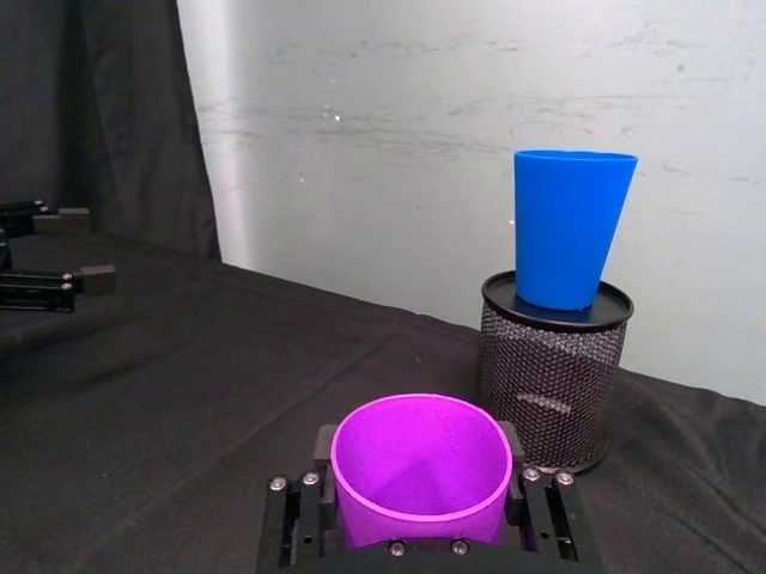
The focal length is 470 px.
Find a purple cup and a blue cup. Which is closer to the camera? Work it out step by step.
Purple cup: pixel (421, 460), depth ≈ 16.3 cm
Blue cup: pixel (570, 191), depth ≈ 22.9 cm
Comparison: 16.3 < 22.9
Answer: purple cup
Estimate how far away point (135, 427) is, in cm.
30.5
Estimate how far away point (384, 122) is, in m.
0.750
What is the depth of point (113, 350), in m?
0.399
